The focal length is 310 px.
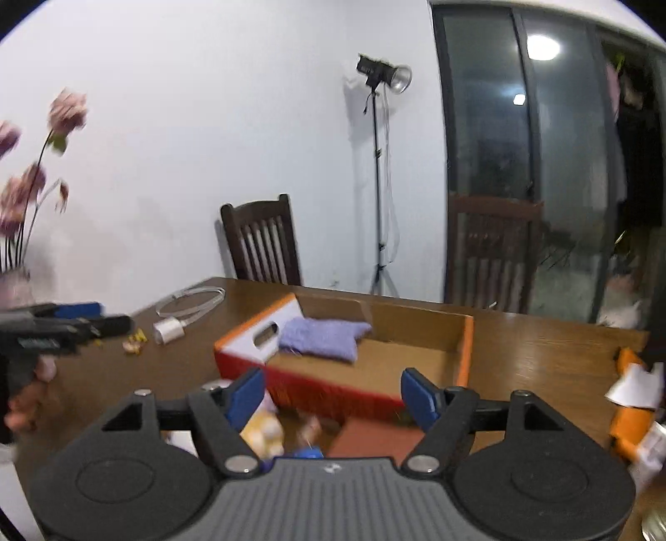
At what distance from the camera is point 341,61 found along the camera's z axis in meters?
1.527

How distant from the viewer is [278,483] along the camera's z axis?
0.050m

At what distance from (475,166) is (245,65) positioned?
146.5 cm

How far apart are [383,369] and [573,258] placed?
76.27 inches

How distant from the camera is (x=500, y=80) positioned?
1.365m

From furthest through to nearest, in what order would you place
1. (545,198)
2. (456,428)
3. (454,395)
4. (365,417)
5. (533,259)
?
(545,198)
(533,259)
(365,417)
(454,395)
(456,428)

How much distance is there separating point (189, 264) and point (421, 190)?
1.442 meters

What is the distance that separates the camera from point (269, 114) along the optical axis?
42.99 inches

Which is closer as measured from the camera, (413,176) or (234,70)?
(234,70)

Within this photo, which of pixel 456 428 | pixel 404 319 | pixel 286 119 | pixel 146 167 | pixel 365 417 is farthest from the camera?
pixel 286 119

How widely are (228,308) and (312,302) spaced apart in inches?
10.19

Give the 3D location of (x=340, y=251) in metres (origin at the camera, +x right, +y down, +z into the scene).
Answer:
(0.036, -0.304, 1.872)

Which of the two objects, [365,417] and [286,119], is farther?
[286,119]

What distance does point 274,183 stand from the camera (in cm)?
120.4

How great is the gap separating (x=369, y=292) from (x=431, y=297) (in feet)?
1.434

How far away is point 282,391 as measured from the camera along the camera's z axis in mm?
364

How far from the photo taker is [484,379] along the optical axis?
41.0cm

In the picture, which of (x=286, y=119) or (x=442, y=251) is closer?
(x=286, y=119)

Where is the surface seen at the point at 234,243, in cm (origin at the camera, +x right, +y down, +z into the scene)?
(-32.6, -18.6, 95.9)

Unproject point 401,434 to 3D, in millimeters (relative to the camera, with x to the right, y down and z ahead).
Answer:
(69, 137, 294)

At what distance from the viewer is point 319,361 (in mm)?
485

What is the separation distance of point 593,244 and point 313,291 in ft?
6.281

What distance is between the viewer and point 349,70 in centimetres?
159.7
